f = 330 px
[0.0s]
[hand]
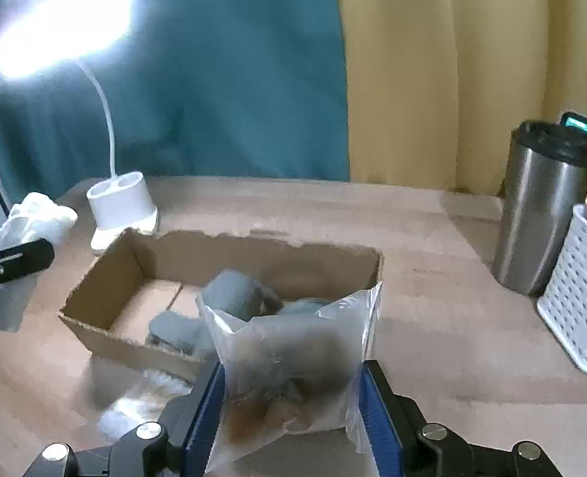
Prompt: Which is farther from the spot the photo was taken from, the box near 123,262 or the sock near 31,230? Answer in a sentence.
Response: I think the box.

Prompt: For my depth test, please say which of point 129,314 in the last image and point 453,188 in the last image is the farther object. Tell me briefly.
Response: Point 453,188 in the last image, by depth.

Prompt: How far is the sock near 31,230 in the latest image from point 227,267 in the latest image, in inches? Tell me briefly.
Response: About 7.0 in apart.

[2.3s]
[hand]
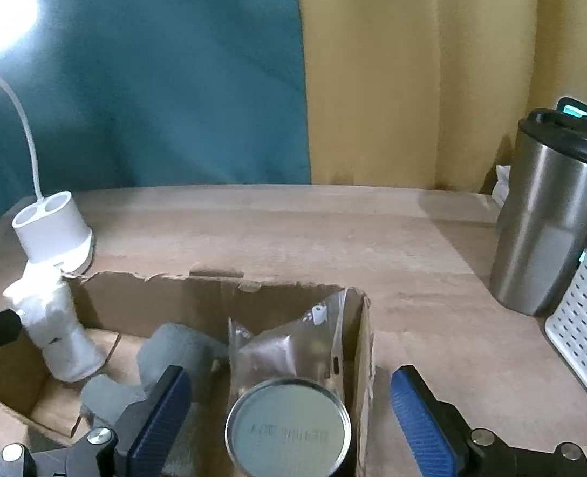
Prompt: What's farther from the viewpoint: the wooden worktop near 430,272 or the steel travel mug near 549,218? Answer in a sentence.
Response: The wooden worktop sits farther back.

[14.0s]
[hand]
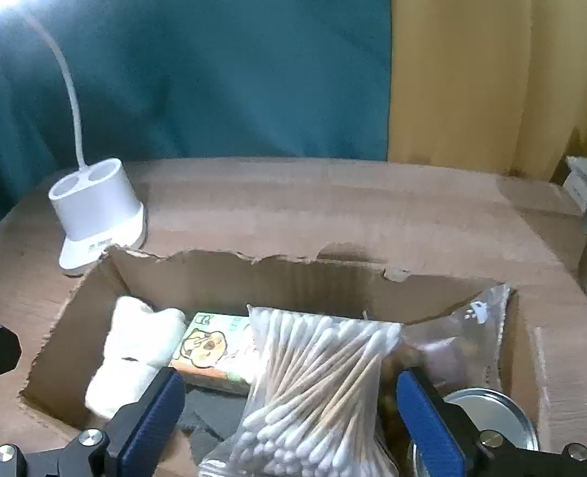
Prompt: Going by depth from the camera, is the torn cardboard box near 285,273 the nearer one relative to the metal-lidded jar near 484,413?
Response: no

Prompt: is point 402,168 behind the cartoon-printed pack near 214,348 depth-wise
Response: yes

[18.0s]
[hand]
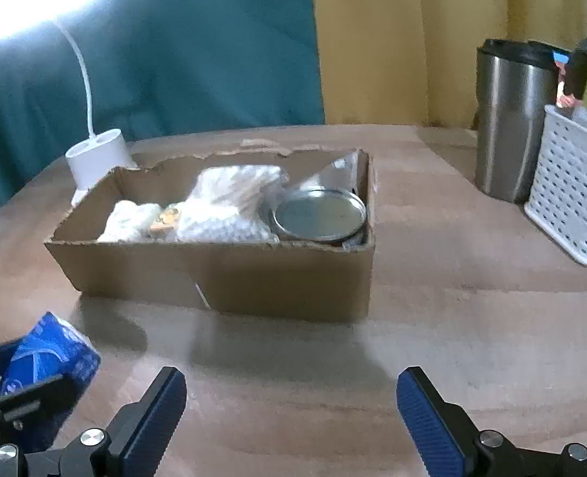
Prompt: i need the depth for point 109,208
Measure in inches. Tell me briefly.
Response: Approximately 11.8 in.

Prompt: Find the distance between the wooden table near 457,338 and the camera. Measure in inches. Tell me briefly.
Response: 7.4 in from the camera.

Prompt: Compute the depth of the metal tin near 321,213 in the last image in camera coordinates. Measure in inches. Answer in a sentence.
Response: The depth is 7.7 in.

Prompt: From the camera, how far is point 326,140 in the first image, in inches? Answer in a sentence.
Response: I'd say 18.9 in.

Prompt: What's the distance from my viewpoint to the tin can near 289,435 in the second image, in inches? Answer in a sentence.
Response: The camera is 4.8 in from the tin can near 289,435 in the second image.

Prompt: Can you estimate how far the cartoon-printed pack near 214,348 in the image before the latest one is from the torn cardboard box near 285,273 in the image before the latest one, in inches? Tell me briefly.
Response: Close to 2.3 in.

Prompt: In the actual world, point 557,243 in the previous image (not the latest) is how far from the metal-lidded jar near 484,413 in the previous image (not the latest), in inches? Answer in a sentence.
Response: It comes to 10.2 in.

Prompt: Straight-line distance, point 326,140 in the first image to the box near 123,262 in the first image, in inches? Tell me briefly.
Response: Just about 12.8 in.

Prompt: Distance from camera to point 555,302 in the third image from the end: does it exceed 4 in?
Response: yes

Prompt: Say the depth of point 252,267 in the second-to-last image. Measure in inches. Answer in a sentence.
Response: That's 7.0 in.

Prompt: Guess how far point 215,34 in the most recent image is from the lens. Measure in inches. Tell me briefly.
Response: Approximately 16.6 in.

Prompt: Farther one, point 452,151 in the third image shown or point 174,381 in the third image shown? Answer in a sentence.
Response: The more distant is point 452,151 in the third image shown.

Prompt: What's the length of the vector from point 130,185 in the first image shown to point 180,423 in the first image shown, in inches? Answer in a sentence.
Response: My estimate is 16.1 in.

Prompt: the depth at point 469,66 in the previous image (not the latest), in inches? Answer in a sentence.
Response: That's 11.0 in.

